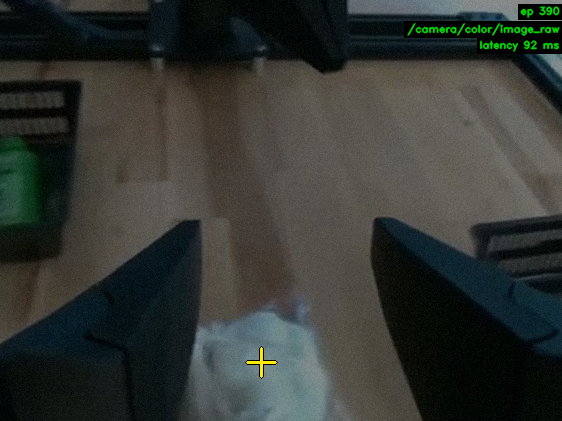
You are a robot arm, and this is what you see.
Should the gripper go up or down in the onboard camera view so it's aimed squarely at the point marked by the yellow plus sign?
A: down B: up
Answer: A: down
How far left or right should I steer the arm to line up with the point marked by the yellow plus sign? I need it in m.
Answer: left by 0.003 meters
